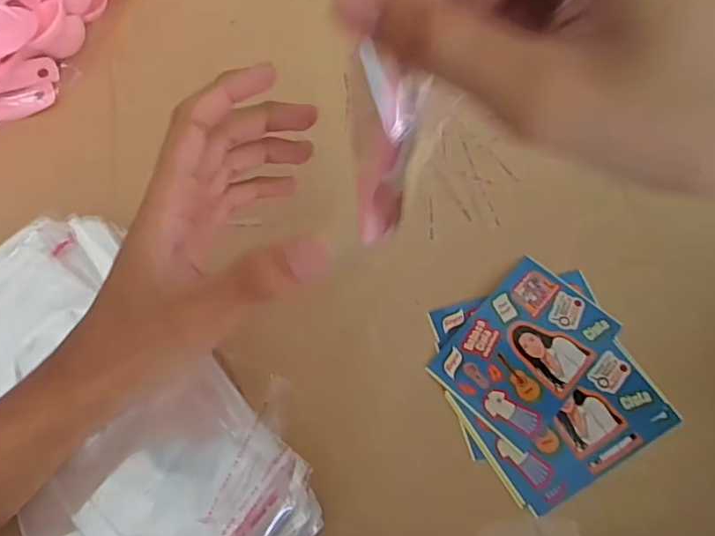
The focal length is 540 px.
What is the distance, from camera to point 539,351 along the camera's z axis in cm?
30.6

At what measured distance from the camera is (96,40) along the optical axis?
14.01 inches

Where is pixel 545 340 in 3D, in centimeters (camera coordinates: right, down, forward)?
(9.8, 3.7, 30.9)

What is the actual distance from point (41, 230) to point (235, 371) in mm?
128

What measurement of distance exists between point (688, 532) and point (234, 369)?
0.787 ft

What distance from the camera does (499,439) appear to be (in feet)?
0.953

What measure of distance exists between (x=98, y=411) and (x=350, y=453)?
0.428ft

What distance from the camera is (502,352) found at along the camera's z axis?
30.5 cm

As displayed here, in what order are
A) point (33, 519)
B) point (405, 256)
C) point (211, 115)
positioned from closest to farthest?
point (211, 115) → point (33, 519) → point (405, 256)

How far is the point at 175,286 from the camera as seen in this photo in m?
0.201

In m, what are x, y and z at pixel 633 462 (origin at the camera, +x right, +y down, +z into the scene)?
(0.133, 0.094, 0.297)

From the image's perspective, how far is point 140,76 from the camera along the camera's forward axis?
361 millimetres

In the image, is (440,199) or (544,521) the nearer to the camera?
(544,521)

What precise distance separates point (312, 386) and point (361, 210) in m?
0.105

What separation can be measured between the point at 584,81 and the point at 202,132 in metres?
0.147

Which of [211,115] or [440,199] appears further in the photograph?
[440,199]

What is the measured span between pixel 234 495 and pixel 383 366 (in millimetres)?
104

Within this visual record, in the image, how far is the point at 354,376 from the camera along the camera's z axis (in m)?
0.296

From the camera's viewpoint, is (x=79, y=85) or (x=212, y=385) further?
(x=79, y=85)

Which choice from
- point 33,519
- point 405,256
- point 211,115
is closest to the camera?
point 211,115

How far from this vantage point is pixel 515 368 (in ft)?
0.991

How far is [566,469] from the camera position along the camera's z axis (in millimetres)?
288

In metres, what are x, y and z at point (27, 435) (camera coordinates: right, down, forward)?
(-0.134, 0.068, 0.209)
